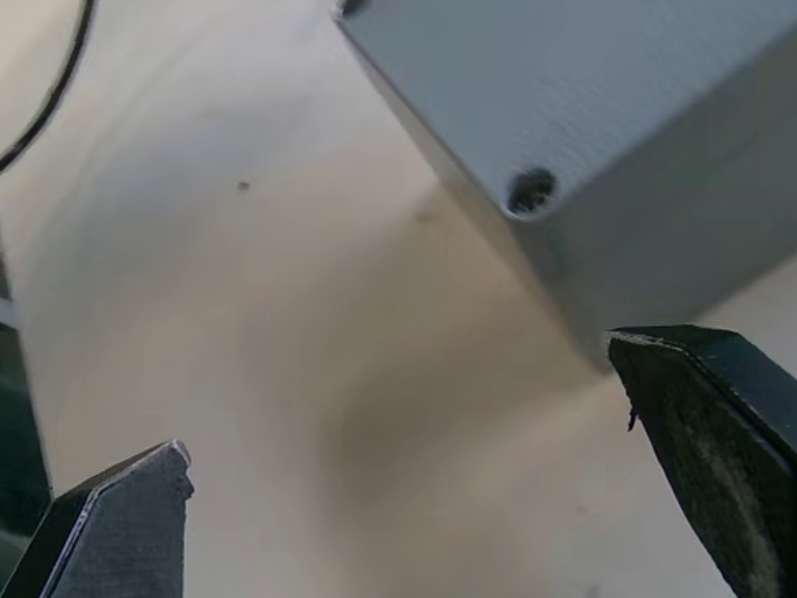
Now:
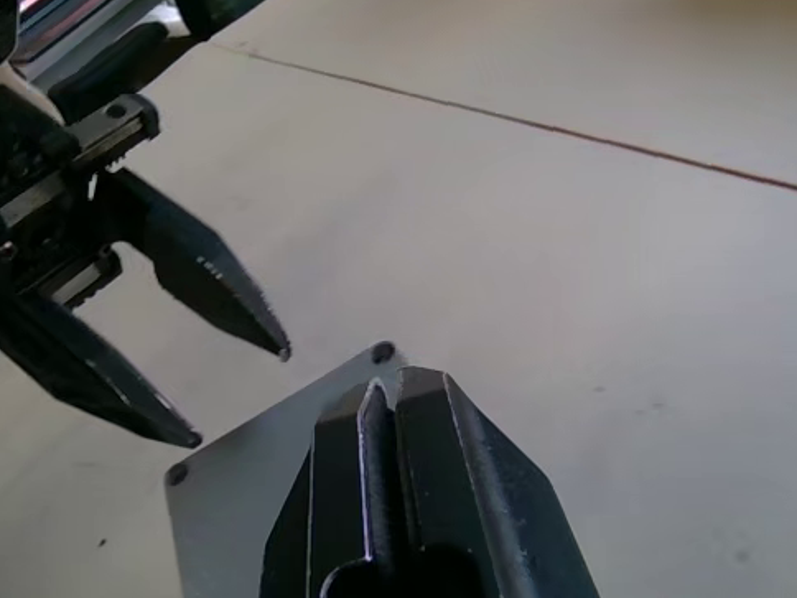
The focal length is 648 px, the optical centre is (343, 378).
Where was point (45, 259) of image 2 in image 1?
out of view
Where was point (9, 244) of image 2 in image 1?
out of view
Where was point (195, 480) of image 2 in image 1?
moved
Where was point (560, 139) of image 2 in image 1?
out of view
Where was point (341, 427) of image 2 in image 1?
on the gripper
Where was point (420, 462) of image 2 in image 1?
on the gripper
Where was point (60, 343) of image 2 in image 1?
out of view
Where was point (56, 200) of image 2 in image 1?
out of view
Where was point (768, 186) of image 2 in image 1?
out of view
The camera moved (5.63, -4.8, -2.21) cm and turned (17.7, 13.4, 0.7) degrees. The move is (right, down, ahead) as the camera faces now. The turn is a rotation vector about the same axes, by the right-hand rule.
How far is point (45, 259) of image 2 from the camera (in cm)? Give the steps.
Match in image 1: out of view, so can't triangulate
Depth by eye ≈ 18.2 cm
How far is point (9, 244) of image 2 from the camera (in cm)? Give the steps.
Match in image 1: out of view, so can't triangulate
Depth by eye ≈ 17.0 cm
